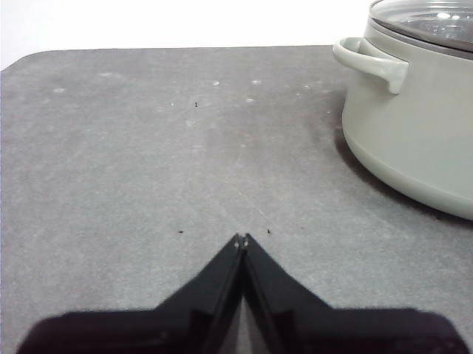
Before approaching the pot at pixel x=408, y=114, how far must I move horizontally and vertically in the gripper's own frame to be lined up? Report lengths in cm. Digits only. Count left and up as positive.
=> [-12.7, 2.7]
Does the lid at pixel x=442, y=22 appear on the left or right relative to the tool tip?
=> right
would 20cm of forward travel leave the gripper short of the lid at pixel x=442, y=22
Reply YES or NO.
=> YES.
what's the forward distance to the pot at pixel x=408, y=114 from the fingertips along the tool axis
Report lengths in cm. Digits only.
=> 14.3
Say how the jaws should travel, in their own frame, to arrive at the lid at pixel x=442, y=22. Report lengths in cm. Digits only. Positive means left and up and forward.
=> [-21.5, 10.2, 28.1]
